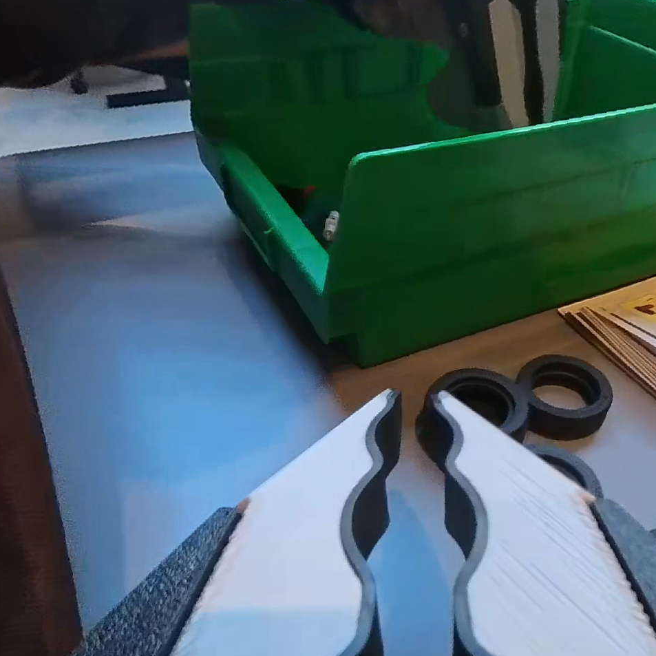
**Question:** Which object, the surface at (25, 295) or the grey tabletop near (161, 365), has more distance to the camera?
**Answer:** I'd go with the surface at (25, 295).

**Question:** Which object, the surface at (275, 372) or the surface at (45, 562), has more distance to the camera?
**Answer:** I'd go with the surface at (275, 372).

**Question:** Which object, the surface at (473, 394) or the surface at (568, 648), has more distance to the camera?
**Answer:** I'd go with the surface at (473, 394).

**Question:** Which object, the surface at (352, 303) or the surface at (157, 57), has more distance to the camera?
**Answer:** I'd go with the surface at (157, 57).

